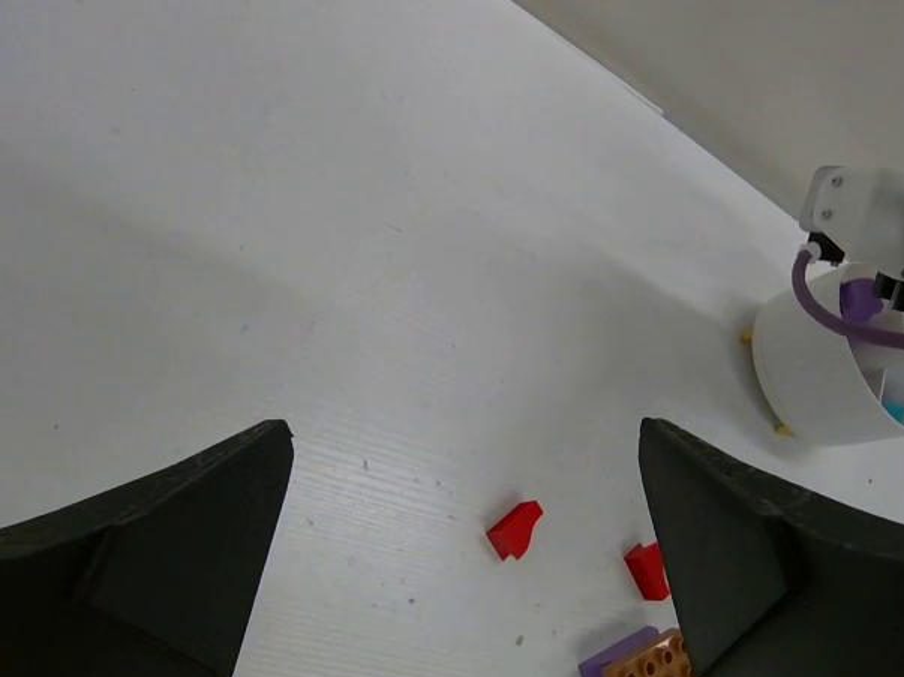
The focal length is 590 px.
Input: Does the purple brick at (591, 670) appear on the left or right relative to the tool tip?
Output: right
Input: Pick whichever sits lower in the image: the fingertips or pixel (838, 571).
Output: pixel (838, 571)
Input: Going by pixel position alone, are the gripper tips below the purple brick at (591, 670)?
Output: no
